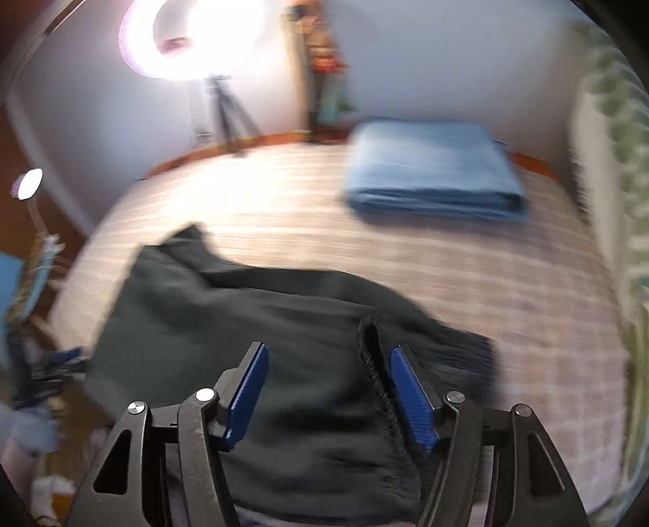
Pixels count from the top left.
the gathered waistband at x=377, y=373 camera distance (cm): 17.4
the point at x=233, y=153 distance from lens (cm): 47.6
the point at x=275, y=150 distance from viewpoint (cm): 44.3
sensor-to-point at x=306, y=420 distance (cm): 16.5
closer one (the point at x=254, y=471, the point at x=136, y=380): point at x=254, y=471
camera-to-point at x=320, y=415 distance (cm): 16.5
